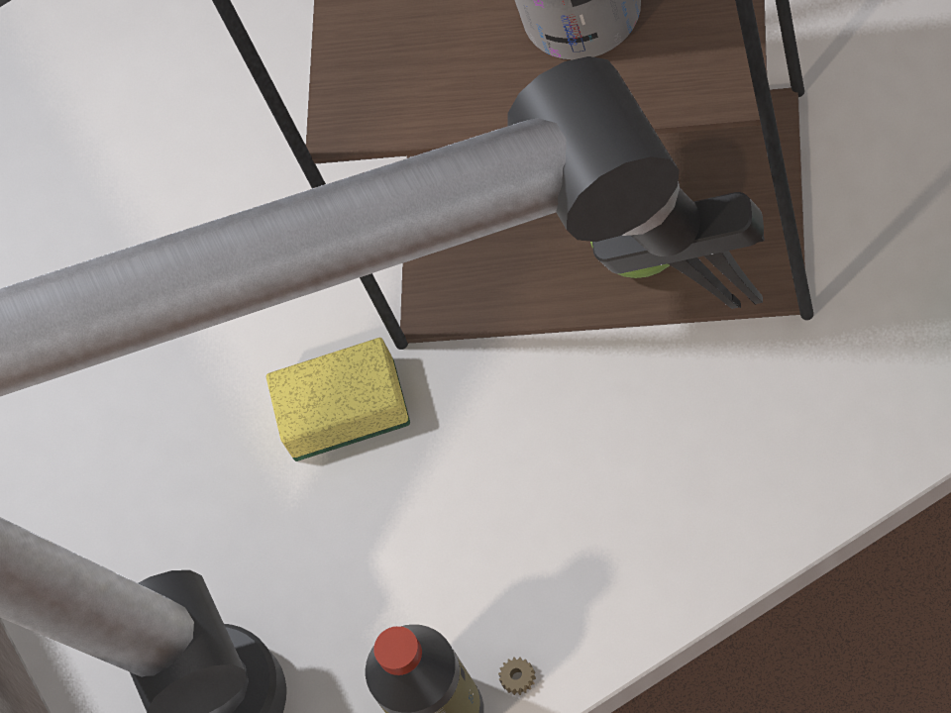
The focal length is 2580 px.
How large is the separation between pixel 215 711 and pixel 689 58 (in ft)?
1.854

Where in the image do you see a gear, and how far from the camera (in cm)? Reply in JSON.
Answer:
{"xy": [520, 682], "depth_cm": 182.4}

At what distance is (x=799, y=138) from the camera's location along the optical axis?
197.6 cm

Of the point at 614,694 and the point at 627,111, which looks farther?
the point at 614,694

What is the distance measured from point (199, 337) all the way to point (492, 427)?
0.832ft

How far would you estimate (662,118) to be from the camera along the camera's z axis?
1.680 metres

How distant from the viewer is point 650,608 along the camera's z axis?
183.8cm

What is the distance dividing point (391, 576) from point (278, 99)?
1.345 feet

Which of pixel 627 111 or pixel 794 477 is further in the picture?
pixel 794 477

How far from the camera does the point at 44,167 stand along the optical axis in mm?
2112

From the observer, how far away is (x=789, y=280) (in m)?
1.920

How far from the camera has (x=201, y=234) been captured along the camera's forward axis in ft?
4.612

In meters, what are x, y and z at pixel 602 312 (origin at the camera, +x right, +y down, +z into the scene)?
(0.096, -0.033, 1.941)

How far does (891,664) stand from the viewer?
2.633m

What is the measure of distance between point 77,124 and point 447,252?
0.352 m

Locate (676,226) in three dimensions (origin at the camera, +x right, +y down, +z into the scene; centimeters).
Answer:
(12.2, -7.9, 156.4)

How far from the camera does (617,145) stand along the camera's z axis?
1.447 metres

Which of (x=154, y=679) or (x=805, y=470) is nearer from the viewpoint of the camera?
(x=154, y=679)
